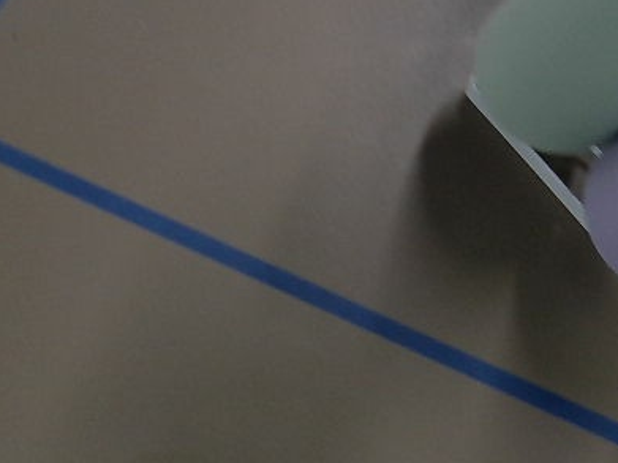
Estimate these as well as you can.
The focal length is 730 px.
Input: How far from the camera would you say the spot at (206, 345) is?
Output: 35.1 cm
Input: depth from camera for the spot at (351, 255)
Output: 35.6 cm
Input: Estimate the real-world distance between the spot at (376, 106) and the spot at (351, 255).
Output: 7.7 cm
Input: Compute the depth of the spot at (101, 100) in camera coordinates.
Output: 37.3 cm
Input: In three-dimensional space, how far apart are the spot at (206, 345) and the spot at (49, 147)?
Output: 12.4 cm
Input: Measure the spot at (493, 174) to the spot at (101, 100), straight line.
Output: 19.8 cm
